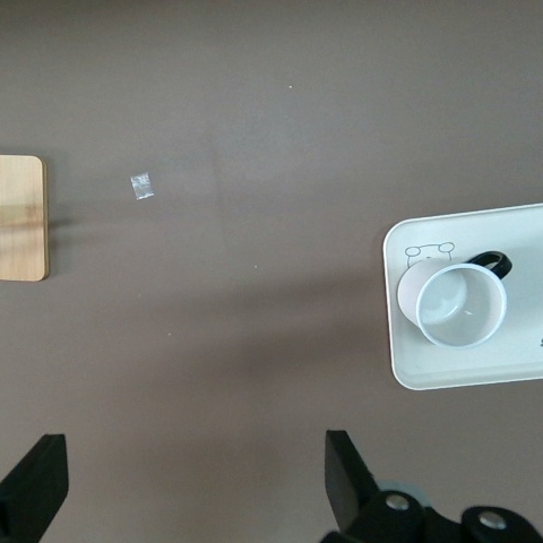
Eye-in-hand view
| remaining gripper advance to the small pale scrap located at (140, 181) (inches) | 15.7 |
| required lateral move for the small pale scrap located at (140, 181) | left |
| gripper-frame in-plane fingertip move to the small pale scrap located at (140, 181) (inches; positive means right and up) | [-3.8, 5.8] |
